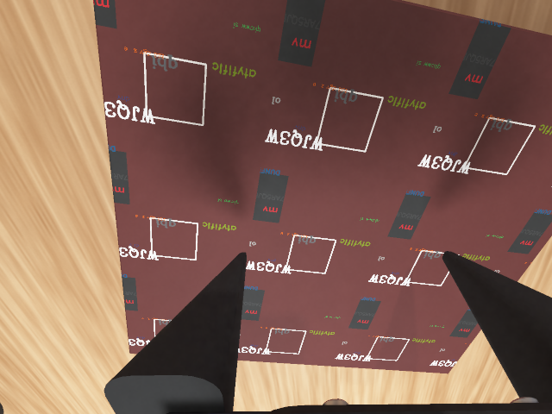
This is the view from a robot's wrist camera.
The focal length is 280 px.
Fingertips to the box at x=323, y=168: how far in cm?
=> 3.5 cm.
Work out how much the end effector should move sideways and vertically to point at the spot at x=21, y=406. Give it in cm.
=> Left: 24.1 cm, down: 19.3 cm.
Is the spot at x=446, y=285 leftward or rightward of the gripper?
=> Right.
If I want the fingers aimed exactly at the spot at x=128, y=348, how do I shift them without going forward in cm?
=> Left: 13.6 cm, down: 12.5 cm.
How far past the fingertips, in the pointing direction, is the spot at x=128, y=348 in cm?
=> 4.3 cm.
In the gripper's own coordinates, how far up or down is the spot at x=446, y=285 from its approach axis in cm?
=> Down: 3.6 cm.
